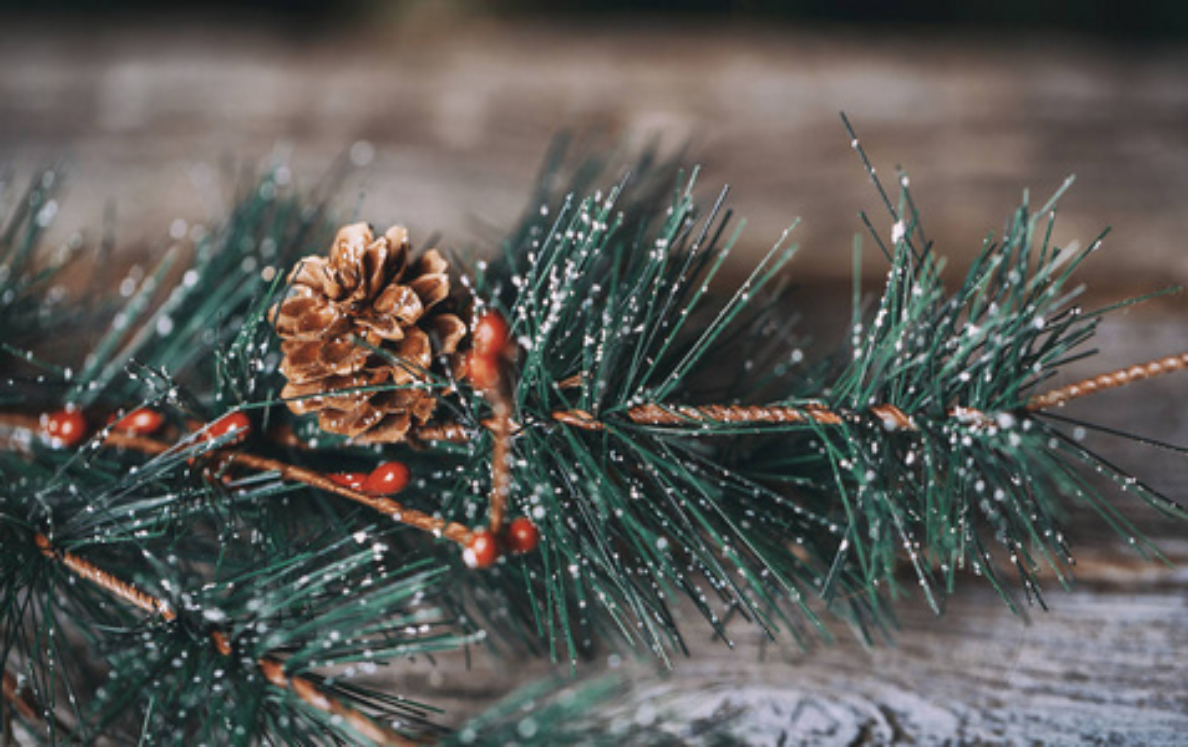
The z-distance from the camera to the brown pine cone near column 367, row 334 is 11.7 inches.
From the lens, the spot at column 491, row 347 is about 10.6 inches away.
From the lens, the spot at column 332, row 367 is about 11.7 inches away.
